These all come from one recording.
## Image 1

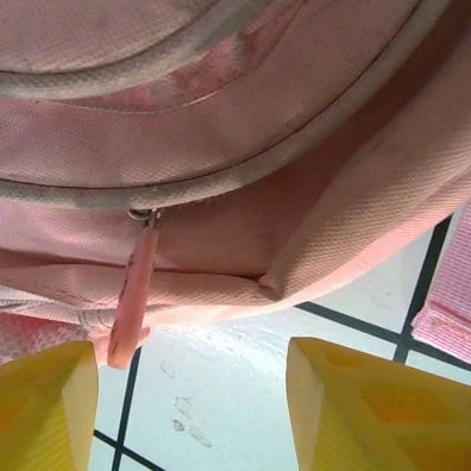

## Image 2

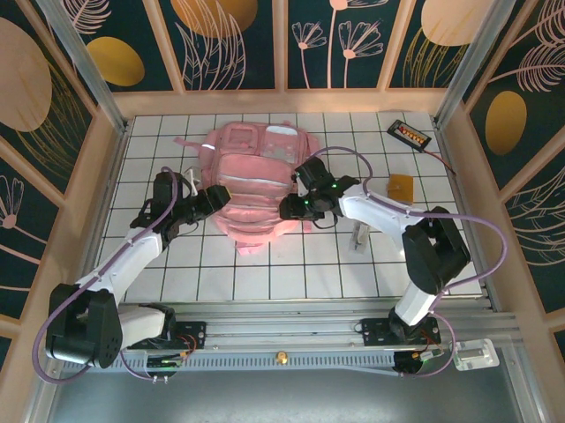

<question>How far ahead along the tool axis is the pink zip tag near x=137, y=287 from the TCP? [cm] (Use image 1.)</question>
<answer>1.5 cm</answer>
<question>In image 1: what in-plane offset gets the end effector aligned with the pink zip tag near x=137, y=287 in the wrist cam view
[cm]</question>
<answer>1.1 cm left, 0.7 cm up</answer>
